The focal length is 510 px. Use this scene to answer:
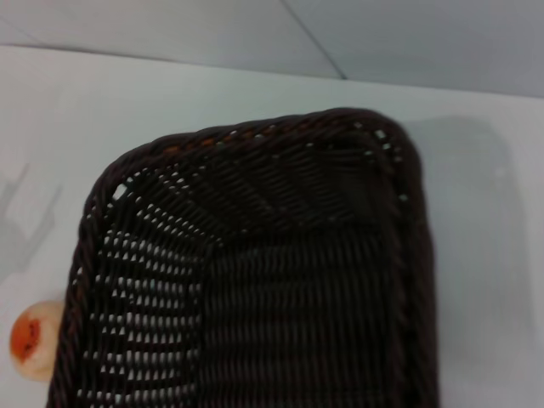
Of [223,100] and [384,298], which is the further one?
[223,100]

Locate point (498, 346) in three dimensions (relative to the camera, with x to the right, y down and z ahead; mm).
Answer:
(116, 74, 274)

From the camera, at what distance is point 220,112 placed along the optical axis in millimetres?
424

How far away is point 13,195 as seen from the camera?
0.53 m

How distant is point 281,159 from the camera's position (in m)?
0.28

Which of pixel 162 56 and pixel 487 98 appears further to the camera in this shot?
pixel 162 56

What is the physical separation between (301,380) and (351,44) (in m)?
0.21

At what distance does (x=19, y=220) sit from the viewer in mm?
515

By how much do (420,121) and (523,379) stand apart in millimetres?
164

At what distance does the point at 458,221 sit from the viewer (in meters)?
0.30

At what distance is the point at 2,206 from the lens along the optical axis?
21.02 inches

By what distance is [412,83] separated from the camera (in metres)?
0.34

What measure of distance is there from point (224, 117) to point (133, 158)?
0.13 metres

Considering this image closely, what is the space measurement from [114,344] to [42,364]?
10.0 centimetres

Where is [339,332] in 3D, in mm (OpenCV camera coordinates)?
(38, 78, 314)

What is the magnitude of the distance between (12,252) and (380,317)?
0.38 metres

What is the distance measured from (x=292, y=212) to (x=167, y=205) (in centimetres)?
8.2

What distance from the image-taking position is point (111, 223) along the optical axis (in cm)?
32.6

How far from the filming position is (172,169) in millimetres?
306

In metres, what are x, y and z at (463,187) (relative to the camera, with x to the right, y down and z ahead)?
(0.111, -0.011, 0.309)

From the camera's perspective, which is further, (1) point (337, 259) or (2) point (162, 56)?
(2) point (162, 56)
